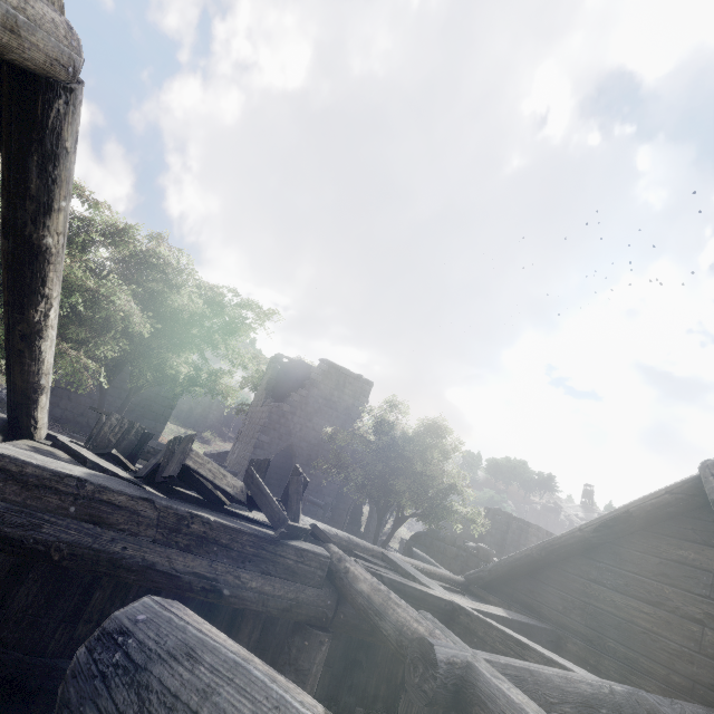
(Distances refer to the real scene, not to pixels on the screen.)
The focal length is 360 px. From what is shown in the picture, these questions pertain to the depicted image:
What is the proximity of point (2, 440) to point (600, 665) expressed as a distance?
9.41 m

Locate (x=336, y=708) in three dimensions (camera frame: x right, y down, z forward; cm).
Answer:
(-40, 687, 697)

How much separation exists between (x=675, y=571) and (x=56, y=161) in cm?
913

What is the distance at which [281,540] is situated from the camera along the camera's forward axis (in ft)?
15.0

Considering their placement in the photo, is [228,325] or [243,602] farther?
[228,325]

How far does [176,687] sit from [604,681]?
15.4ft

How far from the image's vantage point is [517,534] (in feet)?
71.9

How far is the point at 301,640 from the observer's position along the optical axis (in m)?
4.56

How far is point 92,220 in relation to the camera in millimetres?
8023

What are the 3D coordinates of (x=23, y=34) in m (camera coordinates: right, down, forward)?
(-1.85, -1.80, 1.99)

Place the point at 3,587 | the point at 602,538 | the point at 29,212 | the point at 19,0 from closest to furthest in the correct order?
the point at 19,0 < the point at 29,212 < the point at 3,587 < the point at 602,538

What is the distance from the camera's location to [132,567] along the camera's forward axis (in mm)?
3795

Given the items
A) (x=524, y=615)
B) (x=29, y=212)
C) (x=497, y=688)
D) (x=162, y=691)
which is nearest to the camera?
(x=162, y=691)

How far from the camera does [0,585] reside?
5293mm

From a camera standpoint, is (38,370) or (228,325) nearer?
(38,370)

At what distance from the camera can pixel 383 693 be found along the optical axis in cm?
745

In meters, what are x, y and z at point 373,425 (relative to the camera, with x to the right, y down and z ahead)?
(0.83, 3.53, 18.36)

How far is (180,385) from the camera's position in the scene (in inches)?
538

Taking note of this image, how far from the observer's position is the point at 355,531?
2684cm

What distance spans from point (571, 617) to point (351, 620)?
14.2ft

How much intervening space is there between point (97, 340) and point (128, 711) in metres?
8.48

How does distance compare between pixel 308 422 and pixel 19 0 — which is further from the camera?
pixel 308 422

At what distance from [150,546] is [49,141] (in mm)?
3918
